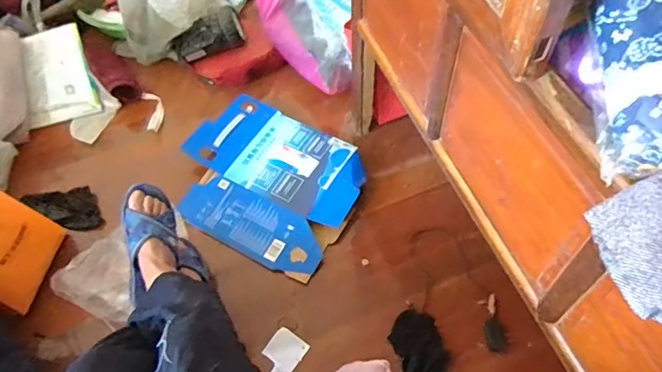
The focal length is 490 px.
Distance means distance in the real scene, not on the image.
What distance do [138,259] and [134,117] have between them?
542 millimetres

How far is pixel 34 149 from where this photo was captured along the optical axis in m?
1.233

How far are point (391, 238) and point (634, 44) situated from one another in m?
0.689

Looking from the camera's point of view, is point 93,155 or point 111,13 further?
point 111,13

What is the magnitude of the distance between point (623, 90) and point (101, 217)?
105.1 cm

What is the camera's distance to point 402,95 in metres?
0.860

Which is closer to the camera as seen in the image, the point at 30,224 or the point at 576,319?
the point at 576,319

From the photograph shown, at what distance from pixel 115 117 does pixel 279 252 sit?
0.597m

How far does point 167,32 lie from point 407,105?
2.514ft

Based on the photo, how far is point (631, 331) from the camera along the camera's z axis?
470 millimetres

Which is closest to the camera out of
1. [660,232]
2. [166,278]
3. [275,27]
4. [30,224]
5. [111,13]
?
[660,232]

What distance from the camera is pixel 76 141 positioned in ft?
4.121

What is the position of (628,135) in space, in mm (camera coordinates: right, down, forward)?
(239, -40, 398)

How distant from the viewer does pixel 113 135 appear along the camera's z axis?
4.148ft

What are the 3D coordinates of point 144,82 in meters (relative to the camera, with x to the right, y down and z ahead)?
(-0.514, -0.283, 1.375)

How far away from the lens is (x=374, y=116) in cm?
121.4

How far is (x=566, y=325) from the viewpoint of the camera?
0.592 metres

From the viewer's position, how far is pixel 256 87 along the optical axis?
1.374 m

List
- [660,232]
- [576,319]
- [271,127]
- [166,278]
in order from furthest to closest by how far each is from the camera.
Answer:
[271,127], [166,278], [576,319], [660,232]

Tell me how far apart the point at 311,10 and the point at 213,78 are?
324 mm

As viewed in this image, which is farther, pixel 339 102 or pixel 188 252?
pixel 339 102

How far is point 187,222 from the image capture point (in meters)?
1.075

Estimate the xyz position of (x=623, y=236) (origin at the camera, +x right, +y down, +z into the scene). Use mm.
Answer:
(232, 41, 388)
